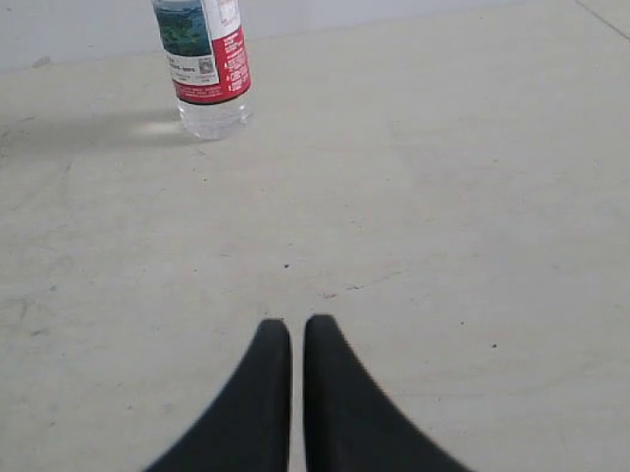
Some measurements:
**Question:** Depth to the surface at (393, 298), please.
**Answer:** 0.350 m

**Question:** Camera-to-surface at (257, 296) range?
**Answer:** 0.359 m

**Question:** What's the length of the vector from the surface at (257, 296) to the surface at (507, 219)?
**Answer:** 0.173 m

